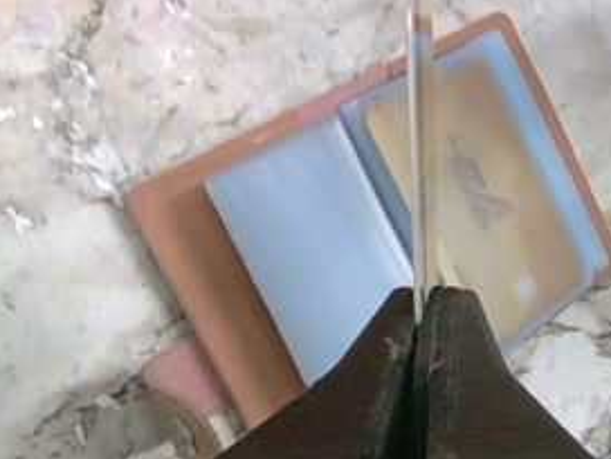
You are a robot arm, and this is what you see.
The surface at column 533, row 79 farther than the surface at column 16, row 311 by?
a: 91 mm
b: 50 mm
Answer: a
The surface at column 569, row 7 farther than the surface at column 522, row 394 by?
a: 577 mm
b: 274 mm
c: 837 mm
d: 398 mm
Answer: b
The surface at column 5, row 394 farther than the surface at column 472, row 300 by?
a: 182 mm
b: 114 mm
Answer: b
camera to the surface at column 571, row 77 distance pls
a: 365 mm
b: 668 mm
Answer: a
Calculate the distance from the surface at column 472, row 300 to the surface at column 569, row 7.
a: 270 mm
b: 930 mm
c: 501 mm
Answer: a
